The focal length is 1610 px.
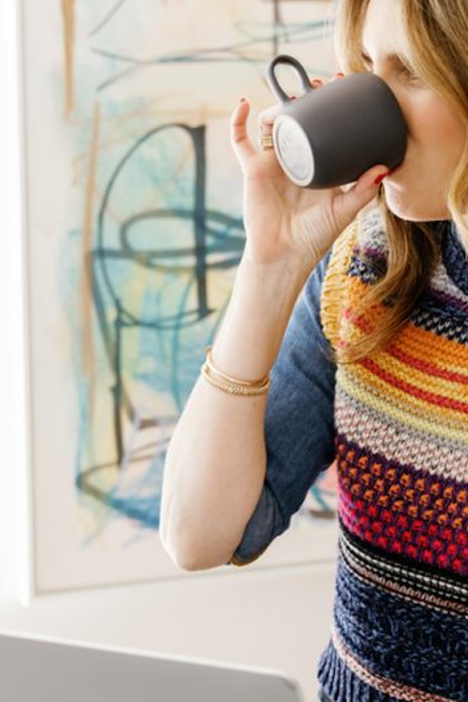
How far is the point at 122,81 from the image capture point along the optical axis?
2.49 meters

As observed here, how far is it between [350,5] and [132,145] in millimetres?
1128

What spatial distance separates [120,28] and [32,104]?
0.18 meters

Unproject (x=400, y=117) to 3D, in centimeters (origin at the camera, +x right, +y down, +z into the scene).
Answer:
(14, -20, 133)

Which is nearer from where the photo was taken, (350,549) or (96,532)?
(350,549)

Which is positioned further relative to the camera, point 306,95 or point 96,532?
point 96,532

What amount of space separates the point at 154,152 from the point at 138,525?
60 centimetres

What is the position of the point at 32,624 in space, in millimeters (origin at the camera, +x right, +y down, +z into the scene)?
(-324, 438, 2634)

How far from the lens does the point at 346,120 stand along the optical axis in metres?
1.31

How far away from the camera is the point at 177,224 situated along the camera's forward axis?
2570mm

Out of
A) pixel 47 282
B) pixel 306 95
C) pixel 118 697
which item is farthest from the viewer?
pixel 47 282

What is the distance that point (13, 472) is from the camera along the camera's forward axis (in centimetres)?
260

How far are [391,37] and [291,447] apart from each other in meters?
0.39

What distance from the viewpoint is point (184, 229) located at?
101 inches

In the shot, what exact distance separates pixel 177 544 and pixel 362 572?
0.55 ft

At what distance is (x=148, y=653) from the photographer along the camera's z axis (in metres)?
0.81

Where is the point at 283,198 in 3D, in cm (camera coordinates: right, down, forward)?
(4, -14, 143)

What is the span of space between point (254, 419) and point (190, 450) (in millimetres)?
62

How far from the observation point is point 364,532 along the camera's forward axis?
56.7 inches

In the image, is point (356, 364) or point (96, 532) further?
point (96, 532)

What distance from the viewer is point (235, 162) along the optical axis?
257 cm

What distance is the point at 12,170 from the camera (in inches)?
97.9

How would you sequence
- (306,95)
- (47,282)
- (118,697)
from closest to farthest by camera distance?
1. (118,697)
2. (306,95)
3. (47,282)
